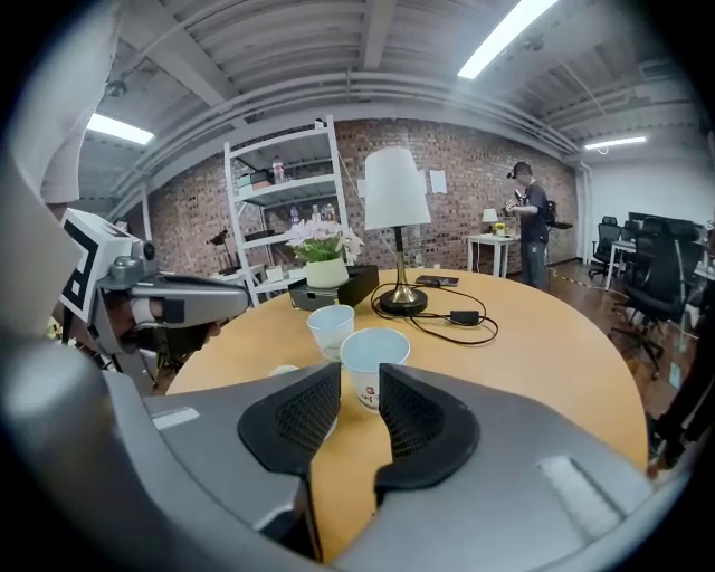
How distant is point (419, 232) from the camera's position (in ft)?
6.609

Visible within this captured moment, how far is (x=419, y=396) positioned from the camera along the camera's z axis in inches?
2.76

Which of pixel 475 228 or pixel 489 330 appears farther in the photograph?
pixel 475 228

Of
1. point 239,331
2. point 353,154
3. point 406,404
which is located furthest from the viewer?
point 353,154

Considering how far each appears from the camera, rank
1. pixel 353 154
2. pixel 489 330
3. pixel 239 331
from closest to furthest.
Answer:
pixel 489 330 → pixel 239 331 → pixel 353 154

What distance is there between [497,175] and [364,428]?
3193 mm

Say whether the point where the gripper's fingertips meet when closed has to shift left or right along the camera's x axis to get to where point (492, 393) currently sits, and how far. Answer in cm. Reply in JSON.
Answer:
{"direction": "right", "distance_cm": 6.7}

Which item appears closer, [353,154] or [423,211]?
[423,211]

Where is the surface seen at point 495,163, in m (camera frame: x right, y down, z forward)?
(2.025, -1.771, 1.797)

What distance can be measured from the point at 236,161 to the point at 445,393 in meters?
2.702

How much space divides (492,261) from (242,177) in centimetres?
329.8

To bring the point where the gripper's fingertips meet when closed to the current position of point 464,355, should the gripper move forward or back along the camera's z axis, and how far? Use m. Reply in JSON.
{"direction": "forward", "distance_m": 0.132}

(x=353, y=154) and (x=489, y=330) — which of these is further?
(x=353, y=154)

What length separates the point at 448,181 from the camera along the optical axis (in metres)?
1.852

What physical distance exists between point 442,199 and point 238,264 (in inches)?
109.58

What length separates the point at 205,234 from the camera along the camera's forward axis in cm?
176.5

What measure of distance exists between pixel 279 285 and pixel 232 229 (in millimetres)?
1197

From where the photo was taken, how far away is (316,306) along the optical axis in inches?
18.33

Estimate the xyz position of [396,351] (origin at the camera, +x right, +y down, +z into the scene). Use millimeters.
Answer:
(44, 84, 192)

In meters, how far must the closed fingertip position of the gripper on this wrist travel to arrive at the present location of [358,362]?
0.105

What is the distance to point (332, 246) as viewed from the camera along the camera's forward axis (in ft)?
1.492

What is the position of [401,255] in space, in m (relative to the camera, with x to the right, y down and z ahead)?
(0.103, -0.066, 0.408)

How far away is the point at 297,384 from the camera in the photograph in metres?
0.075

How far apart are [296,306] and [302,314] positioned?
0.051 meters

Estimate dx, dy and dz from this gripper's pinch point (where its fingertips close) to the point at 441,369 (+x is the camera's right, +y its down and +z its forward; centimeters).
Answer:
(13.0, 7.9, 11.7)

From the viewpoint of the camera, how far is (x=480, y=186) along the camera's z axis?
1.888 m

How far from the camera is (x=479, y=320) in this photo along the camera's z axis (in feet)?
1.025
